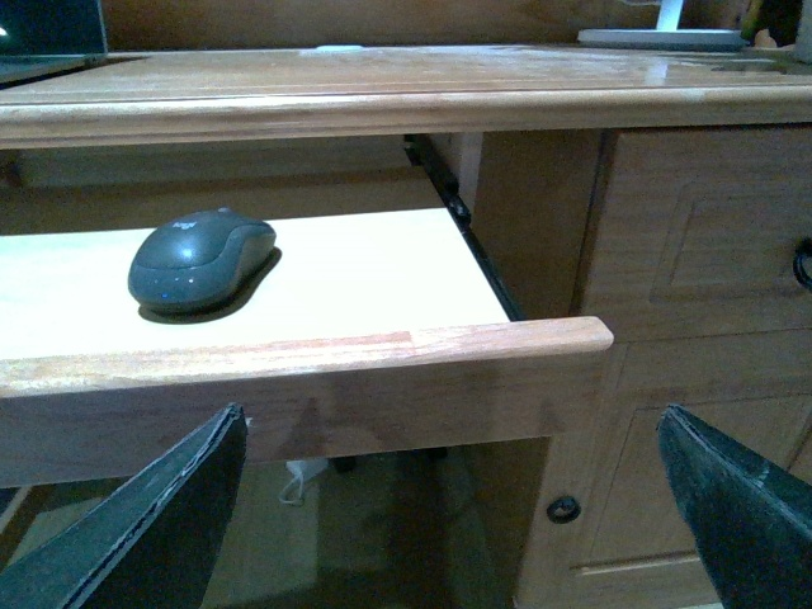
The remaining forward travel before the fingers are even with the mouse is 14.4 centimetres.
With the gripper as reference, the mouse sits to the left.
